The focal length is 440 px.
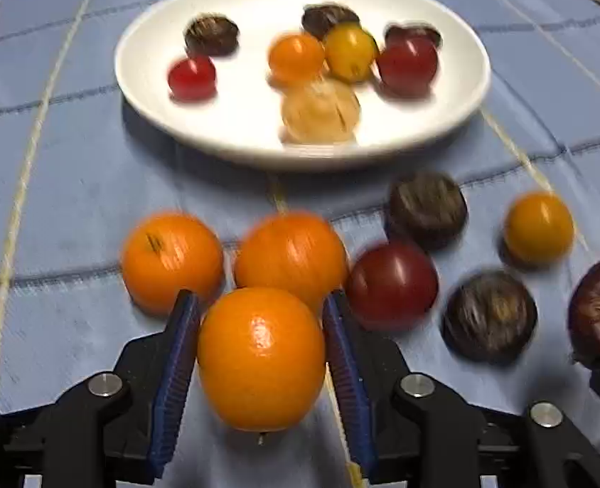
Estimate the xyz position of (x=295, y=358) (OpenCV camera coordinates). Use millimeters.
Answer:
(-1, 29, 108)

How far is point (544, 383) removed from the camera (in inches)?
6.54

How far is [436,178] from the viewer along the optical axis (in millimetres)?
210

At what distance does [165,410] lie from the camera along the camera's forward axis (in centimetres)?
7.9

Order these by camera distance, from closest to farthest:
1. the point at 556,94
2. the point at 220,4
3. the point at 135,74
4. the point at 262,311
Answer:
the point at 262,311 → the point at 135,74 → the point at 556,94 → the point at 220,4

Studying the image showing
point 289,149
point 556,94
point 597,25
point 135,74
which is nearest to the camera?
point 289,149

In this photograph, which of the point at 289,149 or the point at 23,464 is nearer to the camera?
the point at 23,464

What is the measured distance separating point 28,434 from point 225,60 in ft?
0.94

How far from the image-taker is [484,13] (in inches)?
14.62

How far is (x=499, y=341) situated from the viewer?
0.527 ft

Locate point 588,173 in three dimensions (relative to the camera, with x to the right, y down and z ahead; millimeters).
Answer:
(191, -40, 240)

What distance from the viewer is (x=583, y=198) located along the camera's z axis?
0.23 m

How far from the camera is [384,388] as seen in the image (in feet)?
0.28

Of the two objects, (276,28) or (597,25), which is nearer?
(276,28)

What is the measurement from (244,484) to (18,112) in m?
0.31

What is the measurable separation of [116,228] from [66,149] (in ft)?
0.28

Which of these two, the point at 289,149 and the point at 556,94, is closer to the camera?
the point at 289,149

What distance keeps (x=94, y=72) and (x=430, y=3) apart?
28.2cm

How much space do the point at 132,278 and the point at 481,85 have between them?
21.6 centimetres

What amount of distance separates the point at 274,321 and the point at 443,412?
0.162 feet

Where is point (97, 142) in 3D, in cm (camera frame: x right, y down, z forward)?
(-13.1, -6.4, 25.6)

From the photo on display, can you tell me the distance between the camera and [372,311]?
0.550 feet

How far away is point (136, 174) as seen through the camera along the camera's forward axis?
0.786 feet
